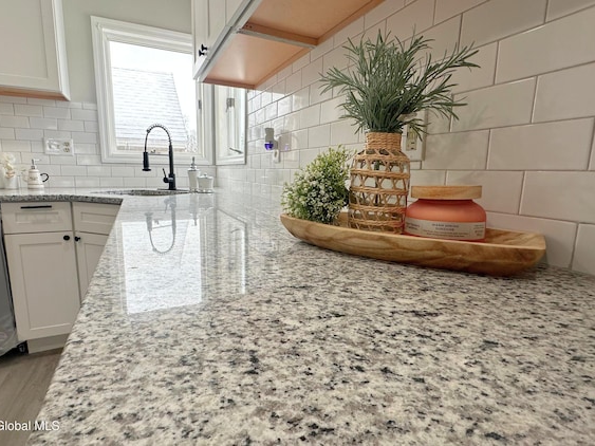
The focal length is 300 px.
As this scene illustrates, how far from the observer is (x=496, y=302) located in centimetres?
41

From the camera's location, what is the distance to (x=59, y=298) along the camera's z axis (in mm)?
1789

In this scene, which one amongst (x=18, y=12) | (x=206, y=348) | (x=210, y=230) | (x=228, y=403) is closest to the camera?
(x=228, y=403)

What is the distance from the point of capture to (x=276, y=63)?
4.77 feet

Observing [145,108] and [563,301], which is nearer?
[563,301]

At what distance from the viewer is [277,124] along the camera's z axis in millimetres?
1570

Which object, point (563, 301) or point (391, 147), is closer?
point (563, 301)

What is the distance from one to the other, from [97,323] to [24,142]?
2581 millimetres

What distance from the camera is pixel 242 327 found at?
0.33 m

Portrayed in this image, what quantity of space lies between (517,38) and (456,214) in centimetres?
38

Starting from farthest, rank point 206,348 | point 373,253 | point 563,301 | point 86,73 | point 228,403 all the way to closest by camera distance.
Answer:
point 86,73, point 373,253, point 563,301, point 206,348, point 228,403

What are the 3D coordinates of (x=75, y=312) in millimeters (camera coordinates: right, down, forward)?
(-1393, 560, 1871)

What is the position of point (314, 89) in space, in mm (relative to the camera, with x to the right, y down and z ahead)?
(67, -541, 1228)

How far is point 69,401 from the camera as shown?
0.69 ft

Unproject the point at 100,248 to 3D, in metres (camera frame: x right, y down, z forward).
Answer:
(-1.19, 0.16, 1.80)

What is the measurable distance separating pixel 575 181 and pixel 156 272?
74 cm

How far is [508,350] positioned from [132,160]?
8.99 ft

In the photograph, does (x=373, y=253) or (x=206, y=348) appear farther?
(x=373, y=253)

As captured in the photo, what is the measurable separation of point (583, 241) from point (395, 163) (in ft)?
1.15

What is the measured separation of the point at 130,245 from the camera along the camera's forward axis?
66 centimetres

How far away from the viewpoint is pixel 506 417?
21cm

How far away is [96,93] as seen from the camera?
2.27 m

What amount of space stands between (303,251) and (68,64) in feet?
8.53
